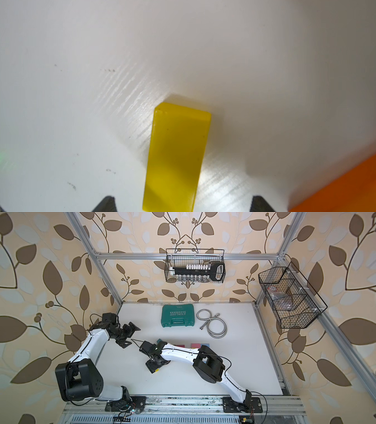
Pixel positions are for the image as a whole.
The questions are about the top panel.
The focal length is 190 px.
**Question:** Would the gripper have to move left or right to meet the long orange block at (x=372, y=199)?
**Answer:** right

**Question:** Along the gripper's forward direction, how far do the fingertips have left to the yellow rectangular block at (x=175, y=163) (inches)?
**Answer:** 0.5

